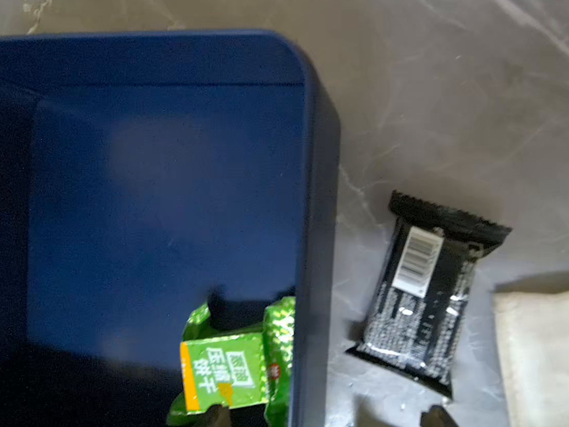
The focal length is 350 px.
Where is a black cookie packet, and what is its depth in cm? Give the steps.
Pixel: (441, 240)
Opposite edges: (395, 371), (452, 208)
Apparent size = √((452 − 395)² + (371 − 208)²) = 173 px
Real size ≈ 7.6 cm
Depth = focal length × real size / apparent size = 350 × 7.6 / 173 = 15.4 cm
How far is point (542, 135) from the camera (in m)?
0.161
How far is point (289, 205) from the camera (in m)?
0.181
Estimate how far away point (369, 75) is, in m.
0.174
